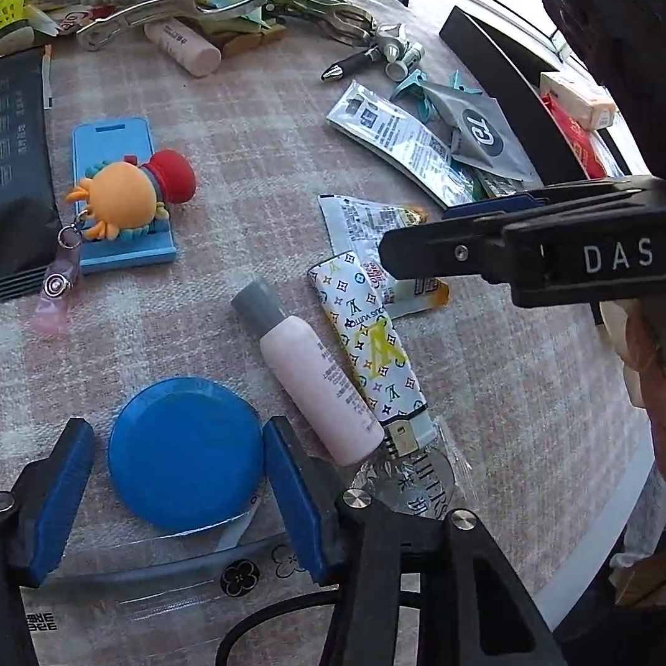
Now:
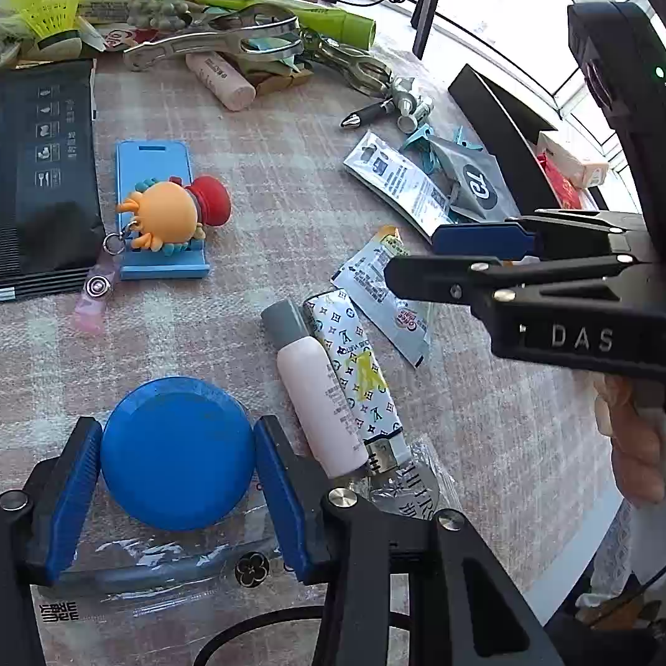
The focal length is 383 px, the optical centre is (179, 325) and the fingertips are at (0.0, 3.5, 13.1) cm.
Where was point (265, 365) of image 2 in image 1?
[247, 353]
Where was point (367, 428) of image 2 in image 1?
[382, 409]
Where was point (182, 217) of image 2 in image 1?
[139, 199]
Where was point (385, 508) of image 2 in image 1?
[397, 507]
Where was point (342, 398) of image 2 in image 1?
[345, 378]
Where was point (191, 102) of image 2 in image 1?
[154, 73]
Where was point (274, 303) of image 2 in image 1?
[250, 283]
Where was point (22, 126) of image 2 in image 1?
out of view
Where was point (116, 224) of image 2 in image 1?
[72, 215]
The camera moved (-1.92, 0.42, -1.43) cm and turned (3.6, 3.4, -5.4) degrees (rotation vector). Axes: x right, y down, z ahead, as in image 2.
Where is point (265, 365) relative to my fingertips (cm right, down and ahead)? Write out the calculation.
Match in image 1: (247, 353)
Lens distortion: small
Without the rotation = (247, 353) rotated by (-3.6, -3.4, 5.4) degrees = (220, 382)
Disparity in x = 220 − 265 = -45 px
Pixels from centre = 220 − 179 = 41 px
Depth = (focal length × move right − pixels from centre × move ahead) / disparity = (383 × (-1.92) − 41 × (-1.43)) / (-45) = (-735.36 − (-58.63)) / (-45) = -676.73 / (-45) = 15.0 cm
Right of the camera = (x − centre x) × depth / focal length = (265 − 179) × 15.0 / 383 = 3.4 cm
Down from the camera = (y − centre y) × depth / focal length = (365 − 325) × 15.0 / 383 = 1.6 cm
Offset = (right, down, depth) − fingertips = (3.4, 1.6, 15.0) − (0.0, 3.5, 13.1) = (3.4, -1.9, 1.9) cm
Is that point where the fingertips would close? no
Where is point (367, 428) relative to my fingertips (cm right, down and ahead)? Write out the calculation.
Match in image 1: (382, 409)
Lens distortion: too large to triangulate
Depth by eye ≈ 13.5 cm
Right of the camera ≈ 7.5 cm
Down from the camera ≈ 4.1 cm
Offset = (right, down, depth) − fingertips = (7.5, 4.1, 13.5) − (0.0, 3.5, 13.1) = (7.5, 0.6, 0.4) cm
Is that point where the fingertips would close? no
